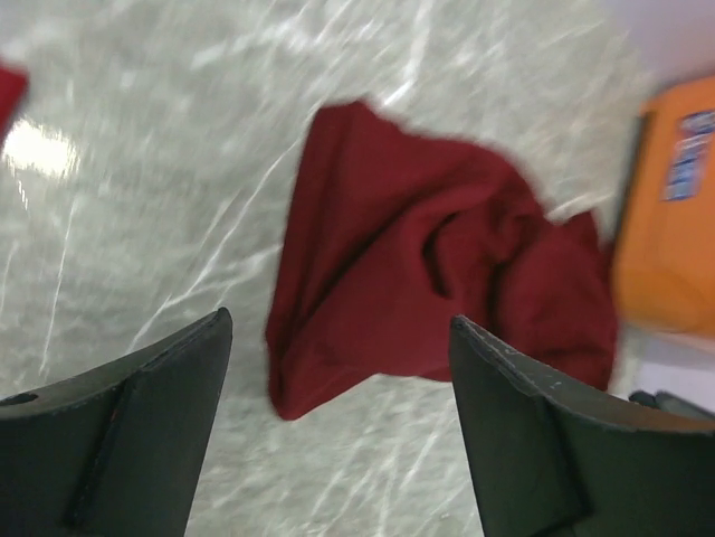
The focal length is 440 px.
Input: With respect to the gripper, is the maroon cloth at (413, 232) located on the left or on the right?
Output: right
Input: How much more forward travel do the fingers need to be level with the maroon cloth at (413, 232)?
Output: about 0.155 meters
